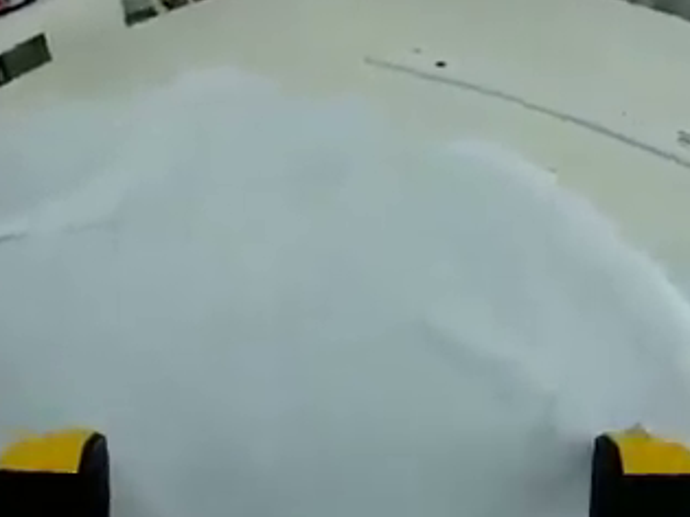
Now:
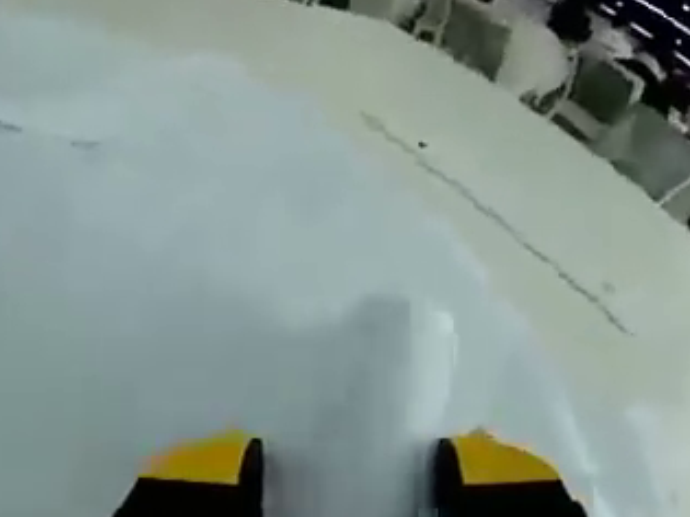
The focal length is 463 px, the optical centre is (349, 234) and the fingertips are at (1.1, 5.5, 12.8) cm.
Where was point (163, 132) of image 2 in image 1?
[175, 170]
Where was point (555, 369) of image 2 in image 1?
[650, 256]
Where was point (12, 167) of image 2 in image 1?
[48, 267]
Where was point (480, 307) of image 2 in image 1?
[552, 221]
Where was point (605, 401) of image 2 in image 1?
out of view
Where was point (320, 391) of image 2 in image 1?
[408, 377]
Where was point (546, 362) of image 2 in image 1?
[638, 252]
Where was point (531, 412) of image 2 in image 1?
[641, 323]
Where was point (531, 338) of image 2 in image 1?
[617, 231]
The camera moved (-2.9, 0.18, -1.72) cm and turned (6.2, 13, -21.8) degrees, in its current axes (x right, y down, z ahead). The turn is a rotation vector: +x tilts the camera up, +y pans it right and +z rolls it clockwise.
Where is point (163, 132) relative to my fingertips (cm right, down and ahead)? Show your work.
Match in image 1: (175, 170)
Lens distortion: too large to triangulate
Estimated depth ≈ 24.9 cm
Right of the camera ≈ -10.8 cm
Down from the camera ≈ -5.9 cm
Offset = (right, down, depth) − fingertips = (-10.8, -5.9, 24.9) − (1.1, 5.5, 12.8) = (-11.9, -11.4, 12.1) cm
Would closing now pinch that exact spot? no
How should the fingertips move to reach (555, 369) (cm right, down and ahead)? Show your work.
Match in image 1: (650, 256)
Lens distortion: too large to triangulate
Estimated depth ≈ 21.7 cm
Right of the camera ≈ 10.8 cm
Down from the camera ≈ 7.0 cm
Offset = (right, down, depth) − fingertips = (10.8, 7.0, 21.7) − (1.1, 5.5, 12.8) = (9.7, 1.5, 8.9) cm
Would closing now pinch that exact spot? no
